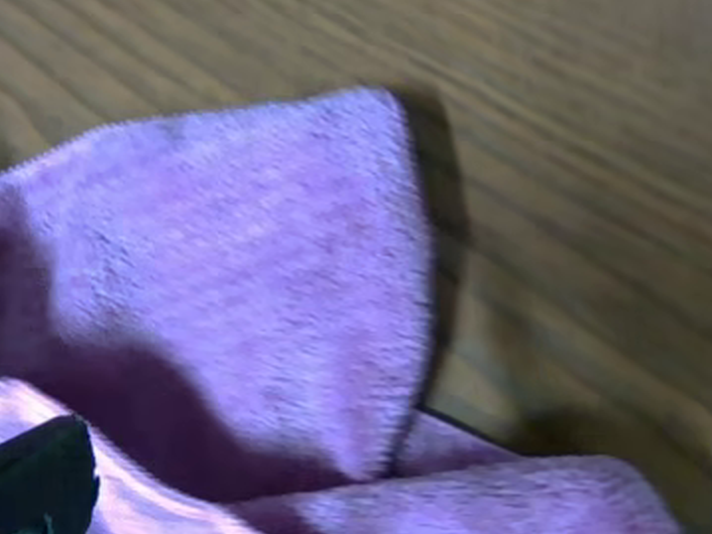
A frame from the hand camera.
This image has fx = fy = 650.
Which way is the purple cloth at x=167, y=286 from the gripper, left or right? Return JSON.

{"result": "left"}

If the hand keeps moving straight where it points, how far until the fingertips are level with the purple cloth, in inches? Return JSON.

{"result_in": 4.3}

